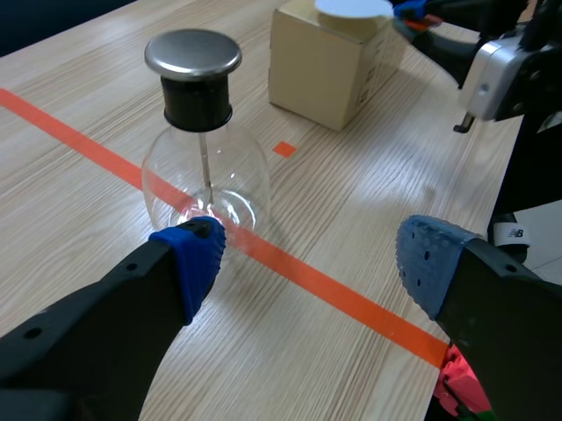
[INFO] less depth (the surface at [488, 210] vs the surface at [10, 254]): the surface at [10, 254]
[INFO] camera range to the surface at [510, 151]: 38 centimeters
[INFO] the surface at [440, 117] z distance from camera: 41 centimeters
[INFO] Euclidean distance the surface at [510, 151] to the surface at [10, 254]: 49 centimeters
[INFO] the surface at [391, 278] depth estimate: 28 centimeters
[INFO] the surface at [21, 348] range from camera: 6 centimeters
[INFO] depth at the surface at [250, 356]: 23 centimeters
